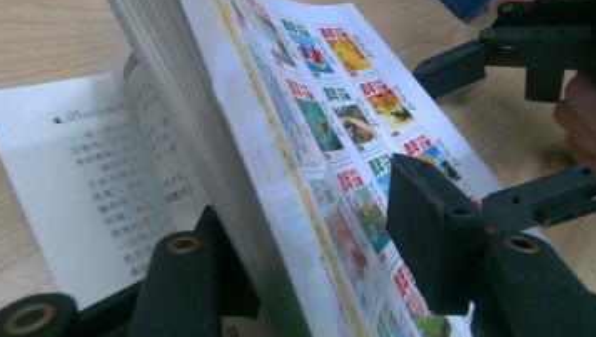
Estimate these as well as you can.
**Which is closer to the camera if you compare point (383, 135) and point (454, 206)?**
Point (454, 206).

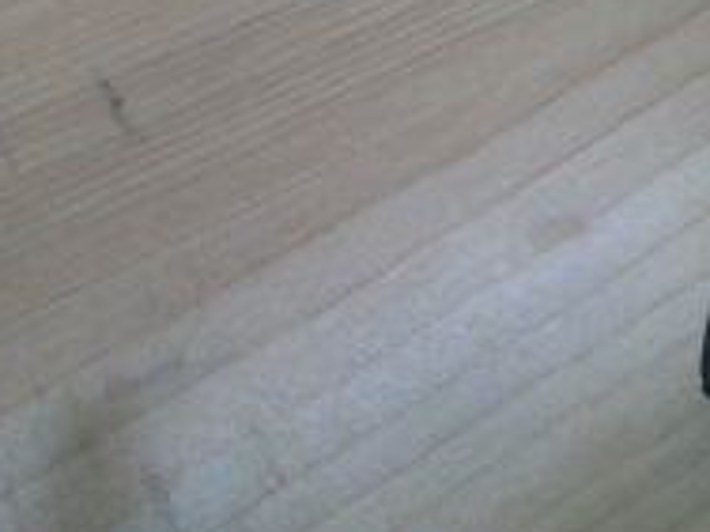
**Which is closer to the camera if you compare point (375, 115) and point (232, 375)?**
Point (232, 375).

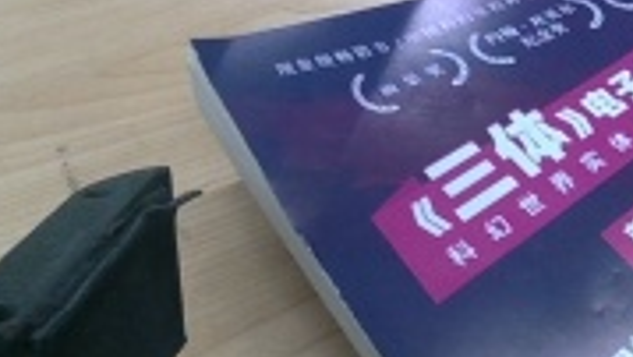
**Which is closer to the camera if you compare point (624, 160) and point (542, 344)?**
Point (542, 344).

